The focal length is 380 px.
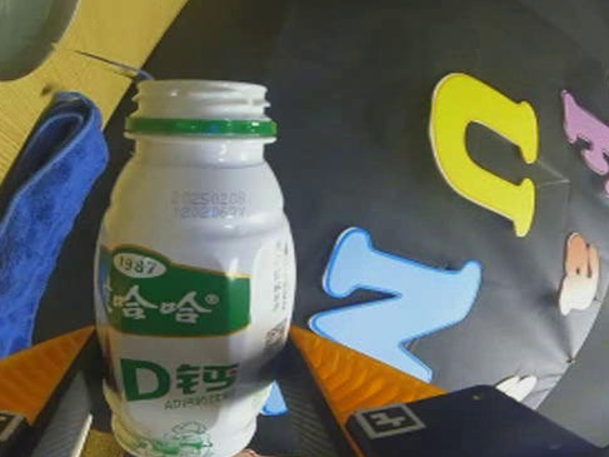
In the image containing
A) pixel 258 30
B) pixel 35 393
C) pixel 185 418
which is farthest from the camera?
pixel 258 30

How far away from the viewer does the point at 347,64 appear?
590 mm

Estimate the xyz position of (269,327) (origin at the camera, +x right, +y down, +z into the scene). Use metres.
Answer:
(-0.009, 0.035, 0.114)

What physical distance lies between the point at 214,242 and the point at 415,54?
0.662 metres

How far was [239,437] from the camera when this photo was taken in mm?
129

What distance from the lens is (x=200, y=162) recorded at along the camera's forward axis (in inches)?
3.66

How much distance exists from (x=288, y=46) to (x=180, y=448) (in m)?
0.626

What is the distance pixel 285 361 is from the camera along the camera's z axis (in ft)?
0.448

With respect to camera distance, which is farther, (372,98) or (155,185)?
(372,98)

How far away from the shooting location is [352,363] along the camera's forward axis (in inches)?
4.79

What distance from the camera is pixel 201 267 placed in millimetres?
93

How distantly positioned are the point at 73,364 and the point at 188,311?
0.154 ft

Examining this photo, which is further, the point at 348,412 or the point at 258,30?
the point at 258,30

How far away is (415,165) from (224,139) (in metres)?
0.563

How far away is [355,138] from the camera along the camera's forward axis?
58.8cm

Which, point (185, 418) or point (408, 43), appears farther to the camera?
point (408, 43)

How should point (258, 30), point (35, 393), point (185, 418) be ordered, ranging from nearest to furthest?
point (35, 393) < point (185, 418) < point (258, 30)

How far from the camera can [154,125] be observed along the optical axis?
0.088m

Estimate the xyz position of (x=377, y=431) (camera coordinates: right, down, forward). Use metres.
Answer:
(0.024, 0.055, 0.078)

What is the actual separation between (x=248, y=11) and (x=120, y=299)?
0.616 metres

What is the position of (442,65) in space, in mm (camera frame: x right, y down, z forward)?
(295, -321, 604)

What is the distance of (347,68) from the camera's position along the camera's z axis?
0.590 meters

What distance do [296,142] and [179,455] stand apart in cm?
51.9
